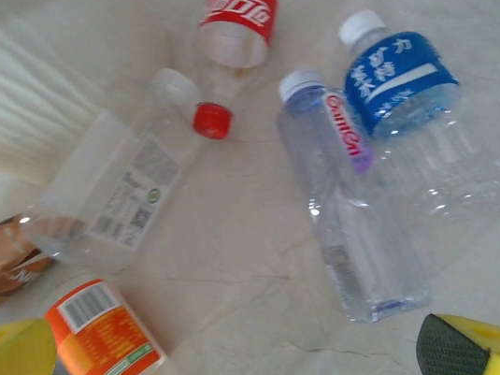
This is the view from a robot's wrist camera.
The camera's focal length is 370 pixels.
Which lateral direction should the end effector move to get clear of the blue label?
Left.
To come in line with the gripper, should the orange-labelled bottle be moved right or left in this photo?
Right.
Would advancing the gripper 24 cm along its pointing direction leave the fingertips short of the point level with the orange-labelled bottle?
Nope.
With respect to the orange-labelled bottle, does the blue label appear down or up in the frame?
Up.
